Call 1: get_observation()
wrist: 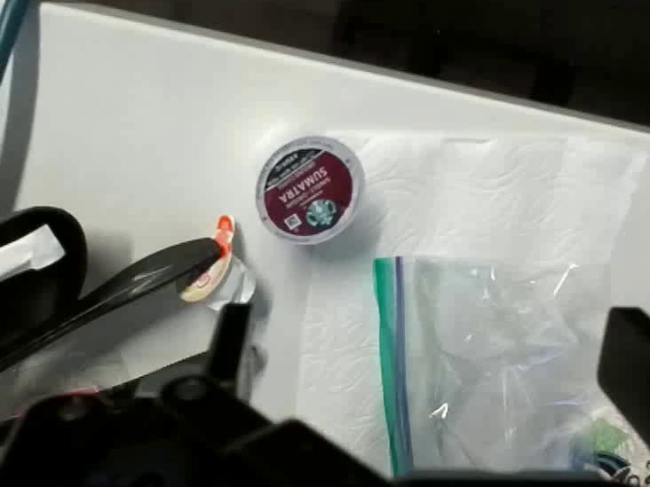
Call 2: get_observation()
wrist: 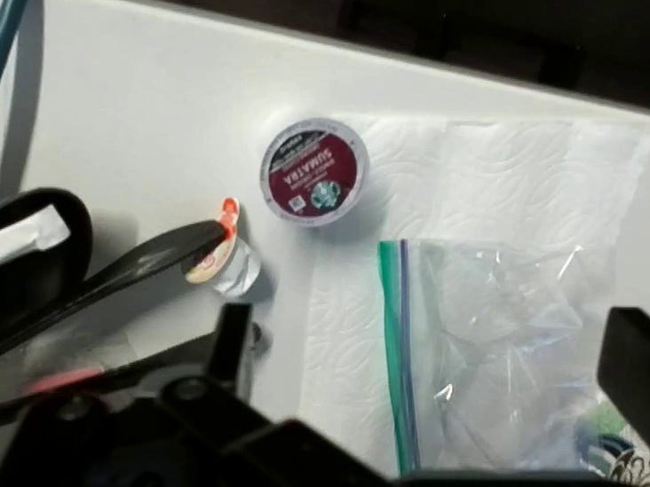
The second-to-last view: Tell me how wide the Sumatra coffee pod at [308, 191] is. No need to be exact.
~5 centimetres
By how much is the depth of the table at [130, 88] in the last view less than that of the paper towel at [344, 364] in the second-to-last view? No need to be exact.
9 centimetres
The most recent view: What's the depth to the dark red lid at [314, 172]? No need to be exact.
~29 centimetres
